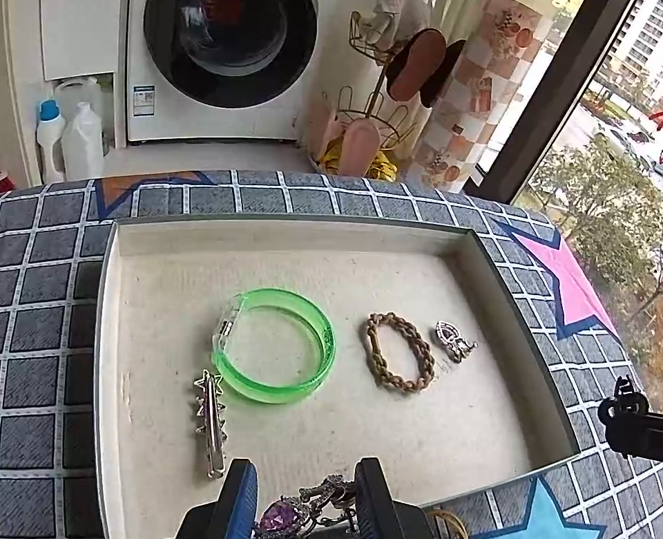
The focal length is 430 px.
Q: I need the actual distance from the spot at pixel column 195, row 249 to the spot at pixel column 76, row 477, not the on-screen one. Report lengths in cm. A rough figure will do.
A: 18 cm
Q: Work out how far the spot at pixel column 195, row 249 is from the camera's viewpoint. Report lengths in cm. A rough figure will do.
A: 30 cm
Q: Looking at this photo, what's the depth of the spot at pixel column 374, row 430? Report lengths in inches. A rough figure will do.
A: 9 in
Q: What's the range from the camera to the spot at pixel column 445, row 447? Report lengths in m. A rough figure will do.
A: 0.25 m
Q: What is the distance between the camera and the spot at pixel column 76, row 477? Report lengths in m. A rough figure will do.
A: 0.18 m
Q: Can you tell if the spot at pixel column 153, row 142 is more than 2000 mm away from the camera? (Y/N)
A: N
